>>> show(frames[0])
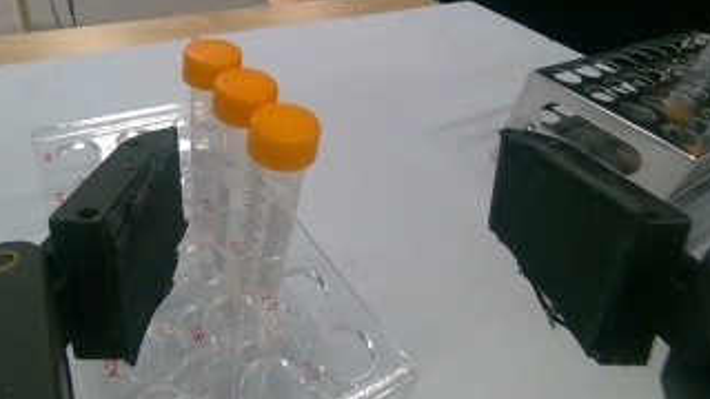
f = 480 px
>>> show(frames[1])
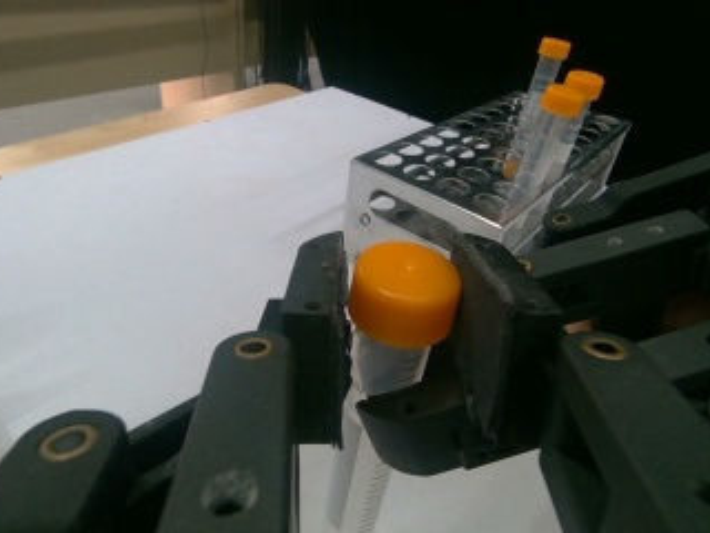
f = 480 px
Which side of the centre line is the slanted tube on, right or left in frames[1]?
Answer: Right
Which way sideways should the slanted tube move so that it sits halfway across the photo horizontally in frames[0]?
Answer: Right
